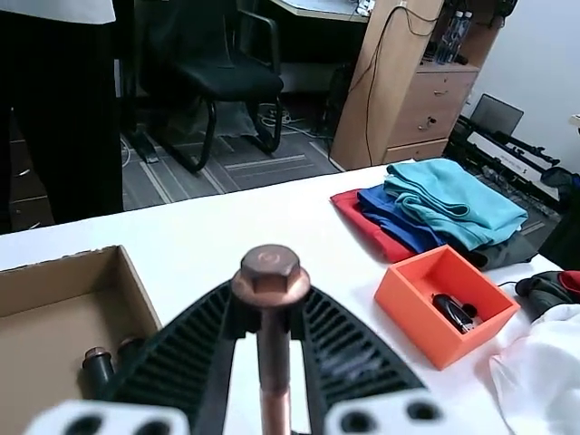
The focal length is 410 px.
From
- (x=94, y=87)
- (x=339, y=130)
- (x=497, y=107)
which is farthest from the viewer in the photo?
(x=497, y=107)

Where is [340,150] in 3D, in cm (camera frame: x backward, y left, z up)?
(-209.3, -25.6, 33.9)

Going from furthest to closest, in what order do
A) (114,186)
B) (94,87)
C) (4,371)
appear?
(114,186)
(94,87)
(4,371)

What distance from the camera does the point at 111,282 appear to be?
0.380 meters

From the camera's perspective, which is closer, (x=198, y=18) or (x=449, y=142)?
(x=198, y=18)

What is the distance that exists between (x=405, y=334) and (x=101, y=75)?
651 millimetres

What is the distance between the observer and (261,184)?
173.5 cm

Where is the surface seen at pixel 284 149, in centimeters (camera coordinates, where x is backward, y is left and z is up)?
(-202.2, 3.1, 33.3)

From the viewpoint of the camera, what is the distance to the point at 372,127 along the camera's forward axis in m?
1.901

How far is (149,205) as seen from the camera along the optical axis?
1.474 metres

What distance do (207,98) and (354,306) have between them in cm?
132.9

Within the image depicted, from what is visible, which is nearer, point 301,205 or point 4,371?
point 4,371

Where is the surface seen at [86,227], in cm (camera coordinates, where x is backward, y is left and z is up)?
(-43.7, 21.7, -1.0)

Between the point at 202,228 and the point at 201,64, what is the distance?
1.400m

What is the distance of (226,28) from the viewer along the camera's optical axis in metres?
1.832

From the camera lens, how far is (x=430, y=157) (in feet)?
7.123

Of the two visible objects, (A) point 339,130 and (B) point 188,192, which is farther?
(A) point 339,130

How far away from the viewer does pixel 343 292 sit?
453mm

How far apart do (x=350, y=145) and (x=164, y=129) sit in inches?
34.95

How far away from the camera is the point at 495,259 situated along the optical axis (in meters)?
0.511

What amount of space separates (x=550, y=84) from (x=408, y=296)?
93.38 inches

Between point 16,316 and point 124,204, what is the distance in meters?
1.168

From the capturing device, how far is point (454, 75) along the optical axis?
1848 mm
